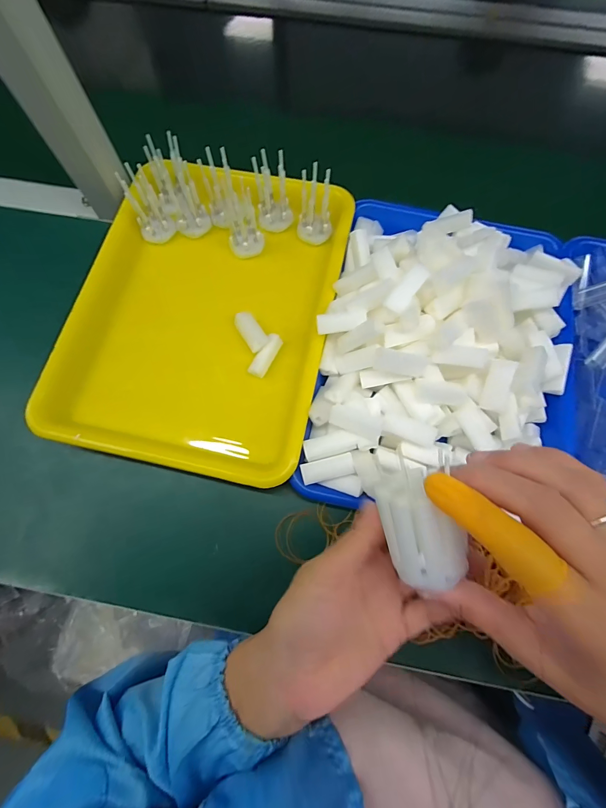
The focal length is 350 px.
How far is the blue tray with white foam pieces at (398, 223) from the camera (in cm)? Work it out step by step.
Edge pixels: (357, 200), (357, 507)
Real span ≈ 28.3 cm
Span in the image = 507 - 200 = 307 px
Depth = focal length × real span / span in the image = 350 × 28.3 / 307 = 32.3 cm
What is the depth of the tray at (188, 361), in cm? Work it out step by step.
Edge pixels: (333, 184), (262, 488)
Real span ≈ 32.1 cm
Span in the image = √((333 - 262)² + (488 - 184)²) = 312 px
Depth = focal length × real span / span in the image = 350 × 32.1 / 312 = 36.0 cm
